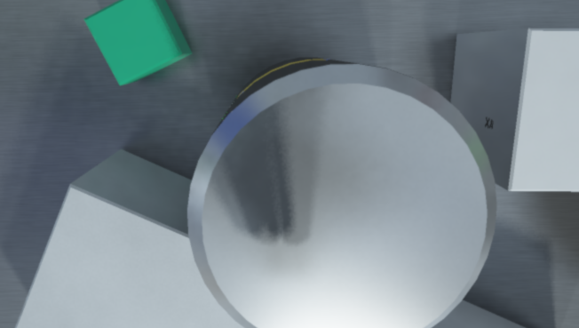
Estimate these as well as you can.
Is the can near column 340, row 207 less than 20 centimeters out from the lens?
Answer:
Yes
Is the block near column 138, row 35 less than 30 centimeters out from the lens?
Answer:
Yes
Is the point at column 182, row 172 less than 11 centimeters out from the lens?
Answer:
No
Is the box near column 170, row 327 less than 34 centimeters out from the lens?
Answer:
Yes
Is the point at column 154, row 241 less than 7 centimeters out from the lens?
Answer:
No
